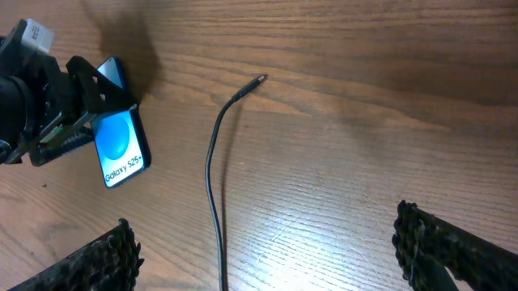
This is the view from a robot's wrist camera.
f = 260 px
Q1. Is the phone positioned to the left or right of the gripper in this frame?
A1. Left, judging by the image.

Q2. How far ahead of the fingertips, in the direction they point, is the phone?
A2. 21.4cm or so.

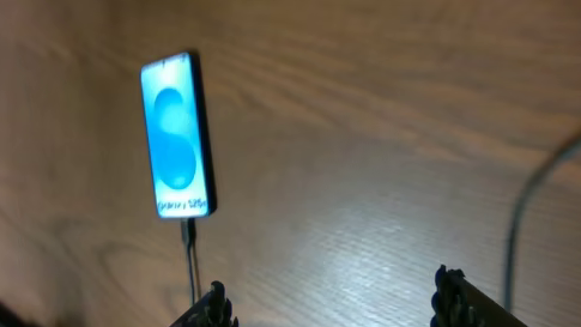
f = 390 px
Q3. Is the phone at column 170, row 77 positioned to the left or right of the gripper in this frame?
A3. Left, judging by the image.

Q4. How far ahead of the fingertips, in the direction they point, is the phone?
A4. 31.0cm or so.

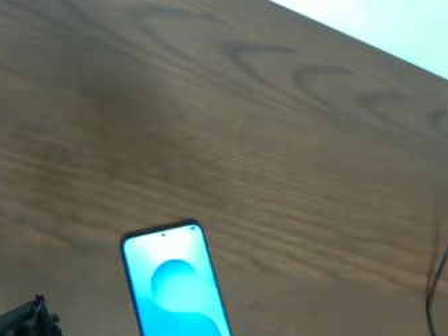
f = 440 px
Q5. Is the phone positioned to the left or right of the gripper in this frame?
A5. Left, judging by the image.

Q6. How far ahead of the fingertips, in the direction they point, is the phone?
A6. 20.1cm or so.

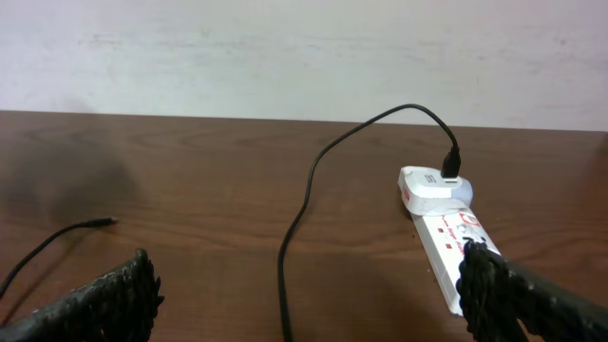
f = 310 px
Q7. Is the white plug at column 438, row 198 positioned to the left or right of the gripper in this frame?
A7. Right, judging by the image.

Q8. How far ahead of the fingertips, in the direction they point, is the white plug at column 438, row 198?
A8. 21.3cm or so.

